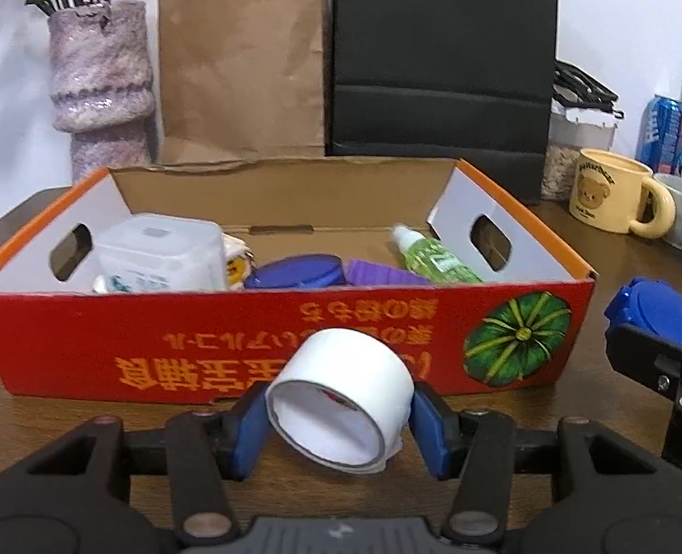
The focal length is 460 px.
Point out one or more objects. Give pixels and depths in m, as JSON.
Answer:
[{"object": "white cap", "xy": [408, 237], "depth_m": 0.356}, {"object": "translucent white plastic container", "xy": [157, 258], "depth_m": 0.195}, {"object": "flat blue disc-shaped tin", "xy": [297, 273], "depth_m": 0.297}]

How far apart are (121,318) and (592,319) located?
311 mm

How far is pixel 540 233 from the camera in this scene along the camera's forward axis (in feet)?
0.861

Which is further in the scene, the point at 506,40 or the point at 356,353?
the point at 506,40

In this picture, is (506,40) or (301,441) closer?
(301,441)

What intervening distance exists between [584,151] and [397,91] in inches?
9.83

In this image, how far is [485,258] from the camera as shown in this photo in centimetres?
32.2

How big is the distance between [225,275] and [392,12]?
369mm

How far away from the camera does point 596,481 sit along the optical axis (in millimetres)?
65

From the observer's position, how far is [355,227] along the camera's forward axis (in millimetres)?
428

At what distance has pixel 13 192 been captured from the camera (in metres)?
0.596

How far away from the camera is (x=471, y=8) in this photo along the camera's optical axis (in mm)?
425

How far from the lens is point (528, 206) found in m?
0.524

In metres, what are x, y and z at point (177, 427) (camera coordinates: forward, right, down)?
(0.095, -0.037, 0.034)

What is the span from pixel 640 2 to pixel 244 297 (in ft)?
2.440

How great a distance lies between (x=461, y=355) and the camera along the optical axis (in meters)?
0.219

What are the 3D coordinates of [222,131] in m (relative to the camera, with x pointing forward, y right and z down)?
(0.517, -0.142, -0.176)

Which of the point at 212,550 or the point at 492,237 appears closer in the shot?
the point at 212,550
